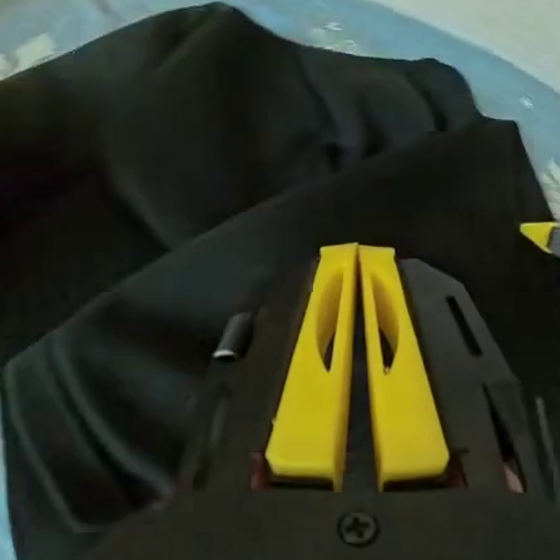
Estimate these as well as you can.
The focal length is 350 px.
more distant: the spot at 110,46 or the spot at 390,26: the spot at 390,26
estimated 3D distance, the spot at 221,123 to the spot at 362,144: 12.1 cm
the spot at 221,123 distance to camera: 26.2 cm
camera-nearest of the spot at 424,87 and the spot at 97,160: the spot at 97,160
depth of the spot at 362,144: 28.4 cm
the spot at 224,98 camera range: 26.8 cm
direct distance the spot at 110,46–the spot at 390,26: 44.1 cm
real distance the spot at 97,160 to the spot at 424,87: 32.9 cm
